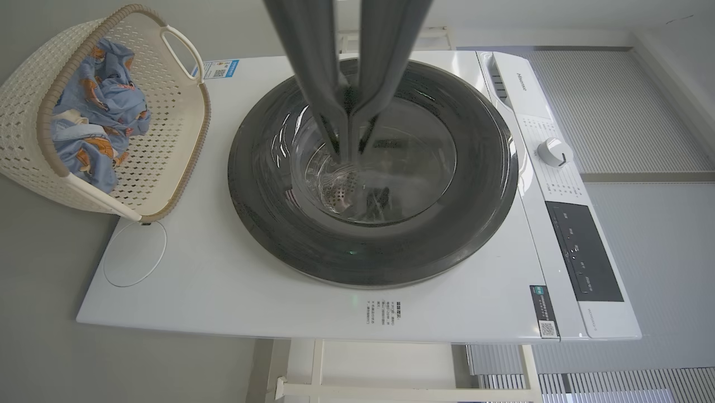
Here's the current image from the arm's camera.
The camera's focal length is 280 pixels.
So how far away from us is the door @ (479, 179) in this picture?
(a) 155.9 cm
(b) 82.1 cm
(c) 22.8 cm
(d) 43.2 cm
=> d
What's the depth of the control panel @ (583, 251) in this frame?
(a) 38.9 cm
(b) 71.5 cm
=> a
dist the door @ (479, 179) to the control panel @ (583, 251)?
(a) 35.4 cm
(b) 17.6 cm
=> b
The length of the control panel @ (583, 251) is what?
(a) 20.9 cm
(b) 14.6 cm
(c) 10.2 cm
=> b
